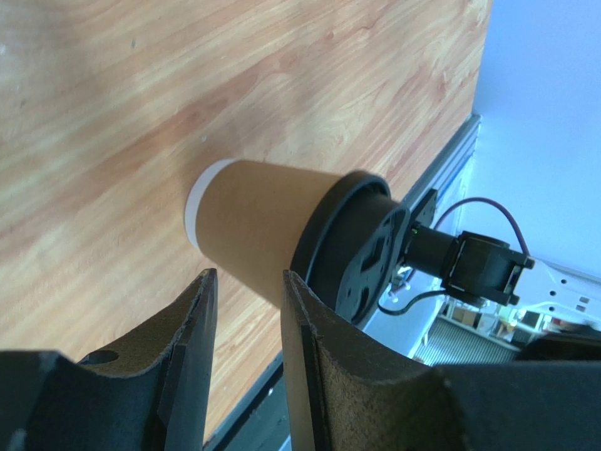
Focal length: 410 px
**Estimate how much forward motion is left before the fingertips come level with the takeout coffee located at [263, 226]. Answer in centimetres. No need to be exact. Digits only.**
5

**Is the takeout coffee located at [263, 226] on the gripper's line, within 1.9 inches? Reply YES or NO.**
YES

